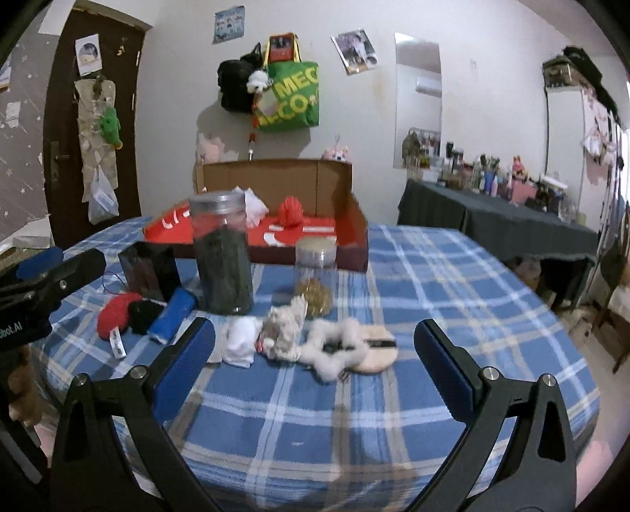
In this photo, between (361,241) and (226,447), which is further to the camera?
(361,241)

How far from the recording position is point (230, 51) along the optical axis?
104.7 cm

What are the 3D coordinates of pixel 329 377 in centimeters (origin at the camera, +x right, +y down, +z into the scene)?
(1.3, 9.8, 17.0)

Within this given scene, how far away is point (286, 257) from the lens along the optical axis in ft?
1.076

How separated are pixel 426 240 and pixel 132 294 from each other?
51.2cm

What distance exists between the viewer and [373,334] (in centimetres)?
21.1

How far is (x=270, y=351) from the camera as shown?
0.192 meters

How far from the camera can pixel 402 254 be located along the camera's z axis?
1.324 ft

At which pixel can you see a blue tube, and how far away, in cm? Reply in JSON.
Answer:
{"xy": [173, 315], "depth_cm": 21.5}

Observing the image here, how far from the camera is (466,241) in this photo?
44.1cm

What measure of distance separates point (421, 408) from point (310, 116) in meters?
1.221

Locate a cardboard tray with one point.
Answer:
(353, 220)

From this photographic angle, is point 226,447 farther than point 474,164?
No

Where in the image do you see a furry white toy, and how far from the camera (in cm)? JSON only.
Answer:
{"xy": [334, 347], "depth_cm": 20.2}

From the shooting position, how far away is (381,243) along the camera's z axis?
0.448 metres

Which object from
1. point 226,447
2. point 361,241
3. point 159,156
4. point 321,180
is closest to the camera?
point 226,447

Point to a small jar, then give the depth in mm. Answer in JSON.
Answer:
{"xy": [315, 276], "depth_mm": 233}

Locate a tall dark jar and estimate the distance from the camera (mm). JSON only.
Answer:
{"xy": [223, 255], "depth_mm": 217}

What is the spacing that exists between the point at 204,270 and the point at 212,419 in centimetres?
14.1

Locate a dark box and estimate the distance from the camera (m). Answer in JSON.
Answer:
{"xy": [152, 269], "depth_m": 0.230}

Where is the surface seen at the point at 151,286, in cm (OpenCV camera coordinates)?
(-19.2, 4.1, 24.2)

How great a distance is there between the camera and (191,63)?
1.069m

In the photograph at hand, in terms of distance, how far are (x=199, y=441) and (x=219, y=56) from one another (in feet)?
5.604
